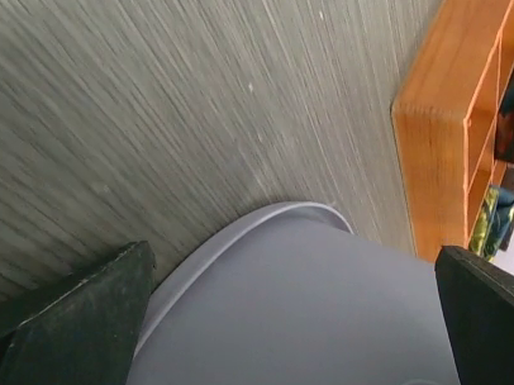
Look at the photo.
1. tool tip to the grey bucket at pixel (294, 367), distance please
Around 33 millimeters to the grey bucket at pixel (294, 367).
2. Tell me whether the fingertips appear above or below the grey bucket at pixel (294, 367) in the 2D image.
In the 2D image, the fingertips are above the grey bucket at pixel (294, 367).
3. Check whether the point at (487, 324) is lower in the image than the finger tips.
Yes.
